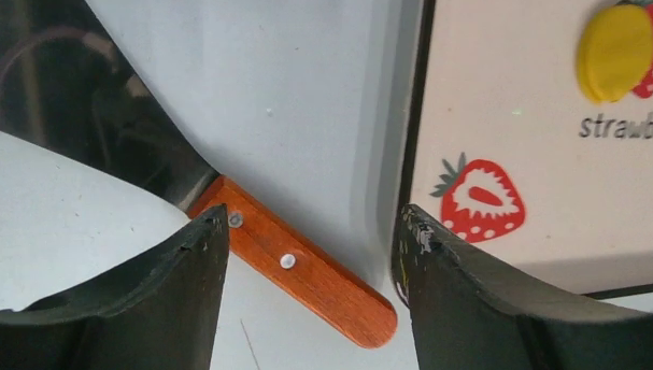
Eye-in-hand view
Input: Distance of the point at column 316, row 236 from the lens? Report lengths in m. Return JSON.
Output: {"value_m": 0.218}
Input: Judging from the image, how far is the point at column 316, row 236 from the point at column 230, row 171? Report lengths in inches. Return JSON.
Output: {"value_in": 2.0}
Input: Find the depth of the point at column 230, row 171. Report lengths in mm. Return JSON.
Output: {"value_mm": 194}
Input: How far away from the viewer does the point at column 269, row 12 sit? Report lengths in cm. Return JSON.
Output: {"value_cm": 18.2}
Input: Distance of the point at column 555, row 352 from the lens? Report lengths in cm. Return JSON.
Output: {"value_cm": 5.3}
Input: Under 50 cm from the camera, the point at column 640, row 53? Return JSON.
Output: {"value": true}
